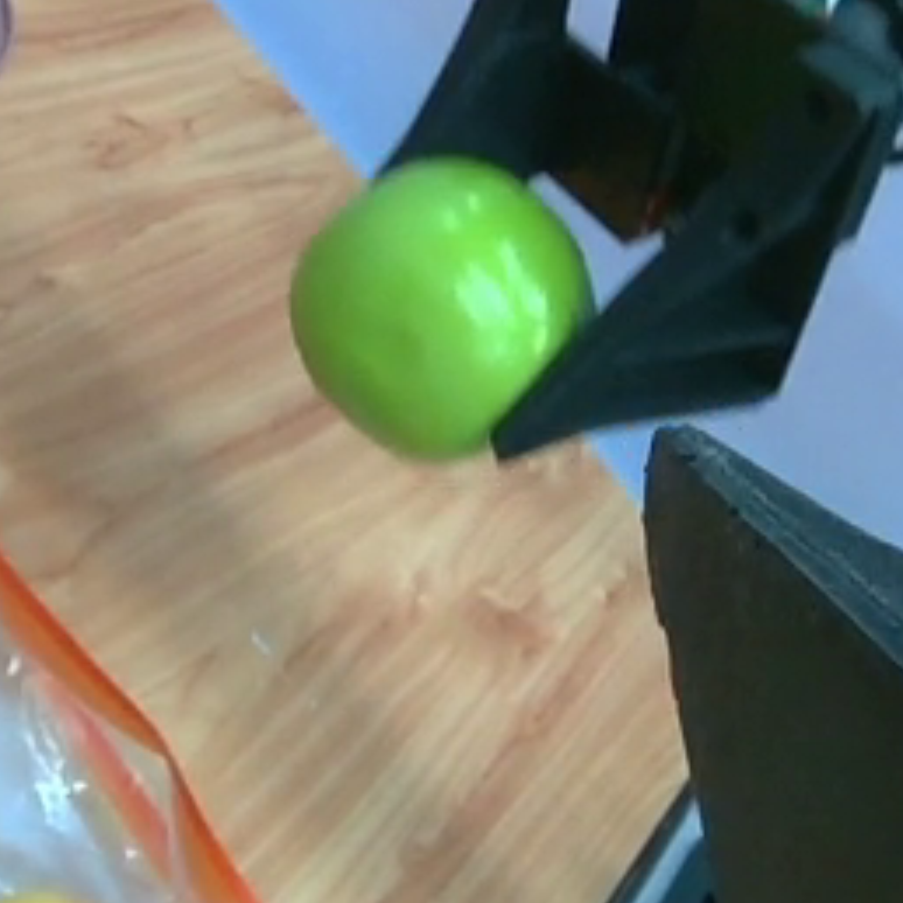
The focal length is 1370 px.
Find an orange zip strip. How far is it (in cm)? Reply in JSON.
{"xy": [201, 866], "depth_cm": 49.6}
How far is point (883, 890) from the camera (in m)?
0.09
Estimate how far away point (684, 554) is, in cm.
13.2
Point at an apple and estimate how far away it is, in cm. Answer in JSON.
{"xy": [442, 288], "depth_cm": 32.8}
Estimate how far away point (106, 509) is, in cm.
57.5
